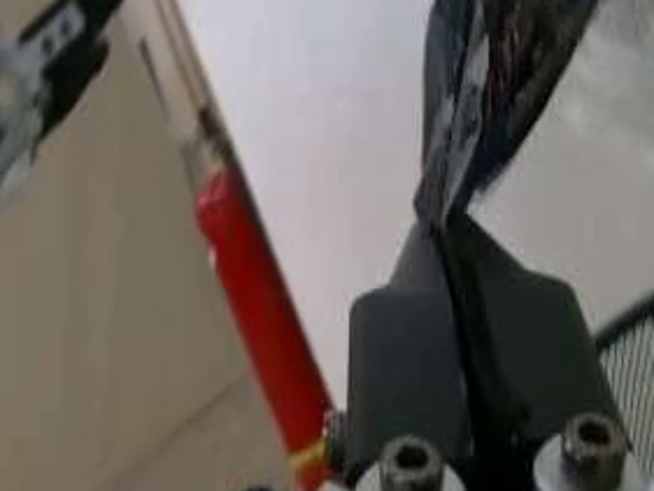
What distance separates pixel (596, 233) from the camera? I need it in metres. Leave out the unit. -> 0.592
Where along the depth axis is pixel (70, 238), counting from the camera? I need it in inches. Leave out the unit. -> 80.4
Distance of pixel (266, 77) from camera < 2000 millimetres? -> Yes
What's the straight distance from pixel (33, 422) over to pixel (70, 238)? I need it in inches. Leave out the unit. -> 15.1
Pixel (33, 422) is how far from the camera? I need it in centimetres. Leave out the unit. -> 186.4
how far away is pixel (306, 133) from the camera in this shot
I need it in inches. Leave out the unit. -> 34.9
